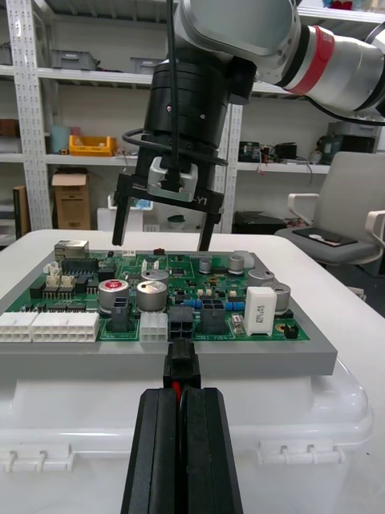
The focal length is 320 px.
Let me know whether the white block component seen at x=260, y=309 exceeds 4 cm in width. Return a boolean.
false
